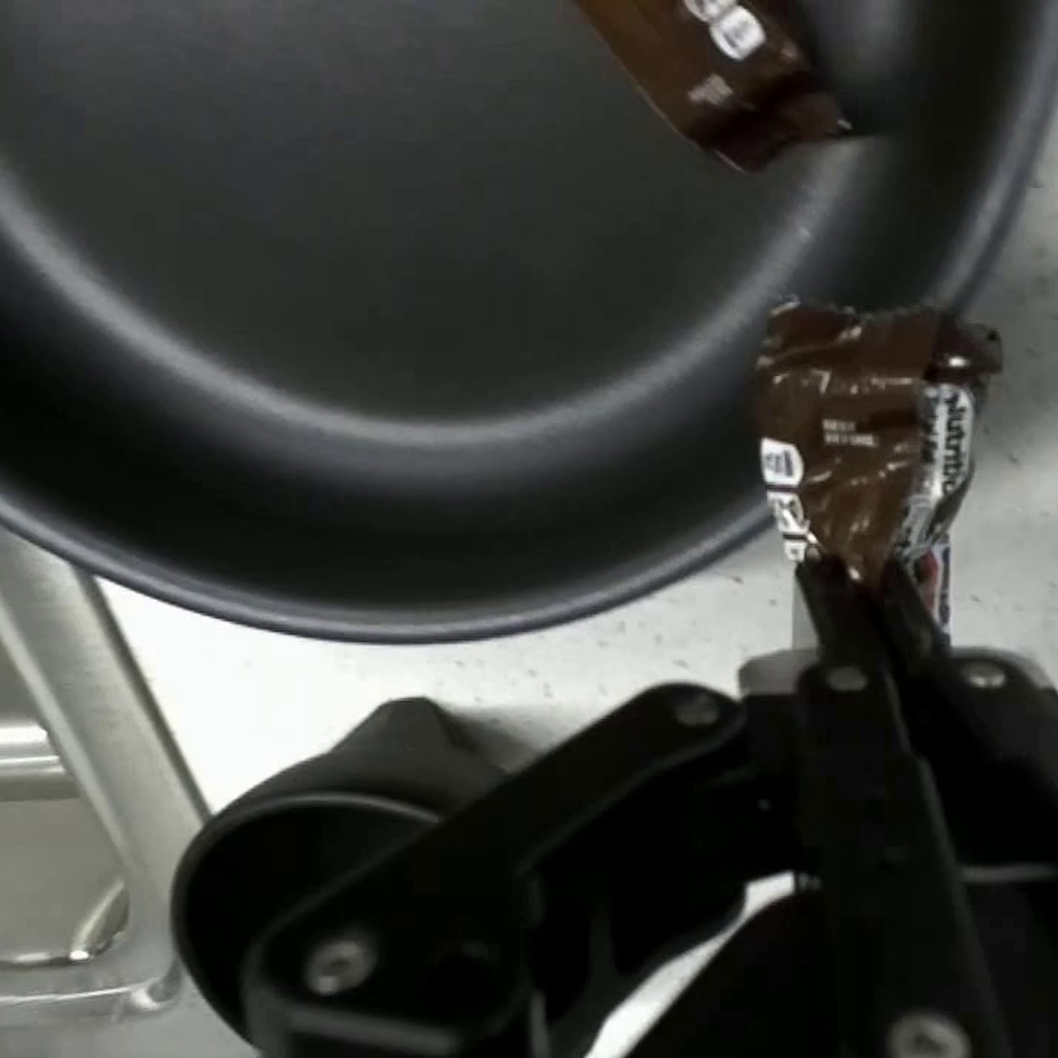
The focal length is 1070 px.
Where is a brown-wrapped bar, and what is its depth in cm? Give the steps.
Location: (857, 412)
Edges: (838, 559), (890, 310)
Size in the image = sqrt((890 - 838)^2 + (559 - 310)^2) = 254 px
True size: about 3.7 cm
Depth = focal length * true size / size in the image = 1070 * 3.7 / 254 = 15.6 cm
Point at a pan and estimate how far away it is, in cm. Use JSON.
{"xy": [341, 266], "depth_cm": 26.0}
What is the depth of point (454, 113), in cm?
24.1
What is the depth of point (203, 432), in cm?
27.2
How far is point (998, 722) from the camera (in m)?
0.113
